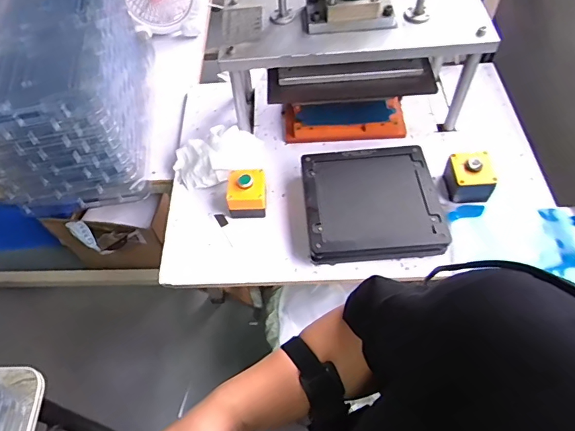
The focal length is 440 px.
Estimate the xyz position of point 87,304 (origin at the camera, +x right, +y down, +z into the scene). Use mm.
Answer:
(-665, 295, 1435)

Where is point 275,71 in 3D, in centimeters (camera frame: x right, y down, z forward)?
(-2.4, -28.7, 88.8)

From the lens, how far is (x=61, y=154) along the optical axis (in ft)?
2.657

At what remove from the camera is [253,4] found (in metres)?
0.882

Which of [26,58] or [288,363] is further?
[26,58]

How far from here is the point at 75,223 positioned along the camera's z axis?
48.08 inches

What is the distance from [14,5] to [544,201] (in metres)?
1.149

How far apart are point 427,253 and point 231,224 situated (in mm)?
363

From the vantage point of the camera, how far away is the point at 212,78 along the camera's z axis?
1.127 metres

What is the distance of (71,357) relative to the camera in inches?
57.92

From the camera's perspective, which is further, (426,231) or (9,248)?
(9,248)

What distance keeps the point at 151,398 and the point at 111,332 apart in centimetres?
25.4

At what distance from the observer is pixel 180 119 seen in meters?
1.025

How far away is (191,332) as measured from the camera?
1.448m

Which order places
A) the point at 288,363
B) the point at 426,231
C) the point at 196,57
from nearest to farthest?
the point at 288,363 → the point at 426,231 → the point at 196,57

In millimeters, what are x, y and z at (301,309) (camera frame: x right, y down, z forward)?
(34, 238, 1136)

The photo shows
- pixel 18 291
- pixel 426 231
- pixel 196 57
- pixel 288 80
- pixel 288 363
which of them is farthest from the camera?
pixel 18 291

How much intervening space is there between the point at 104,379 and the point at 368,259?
3.666 ft

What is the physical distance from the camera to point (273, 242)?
0.842 metres

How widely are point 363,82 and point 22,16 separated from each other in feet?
2.329

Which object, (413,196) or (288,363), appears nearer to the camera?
(288,363)

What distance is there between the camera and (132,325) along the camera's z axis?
1451 millimetres

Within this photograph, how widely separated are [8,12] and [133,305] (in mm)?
914
